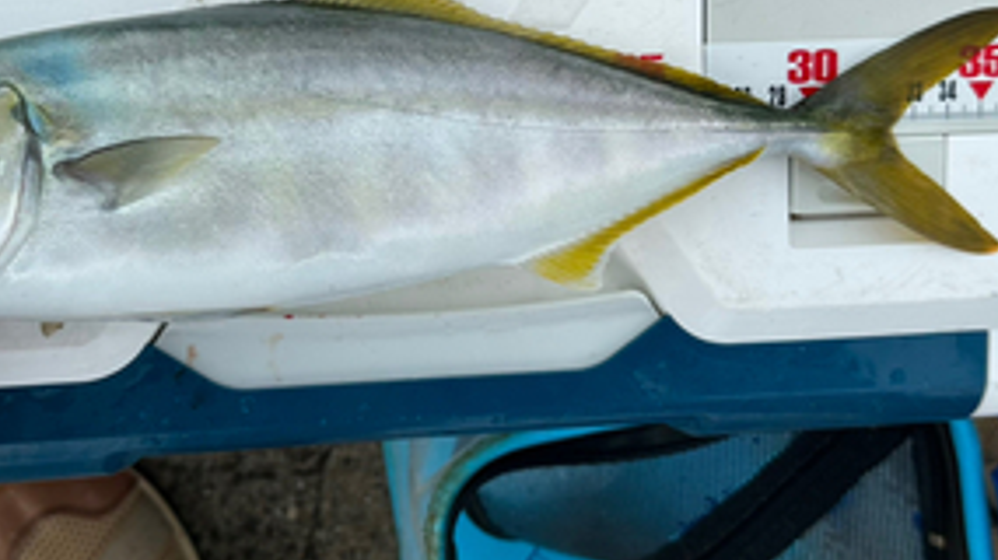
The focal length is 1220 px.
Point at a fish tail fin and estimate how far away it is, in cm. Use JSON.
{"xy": [880, 110], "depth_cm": 34.6}
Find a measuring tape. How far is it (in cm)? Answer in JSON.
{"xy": [943, 103], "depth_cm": 37.2}
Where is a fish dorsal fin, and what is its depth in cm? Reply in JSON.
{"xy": [428, 1], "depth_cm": 33.0}
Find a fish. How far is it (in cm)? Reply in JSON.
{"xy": [274, 155], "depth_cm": 30.2}
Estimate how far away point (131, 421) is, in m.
0.38
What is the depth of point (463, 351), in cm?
37.6
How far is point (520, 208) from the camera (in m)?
0.32
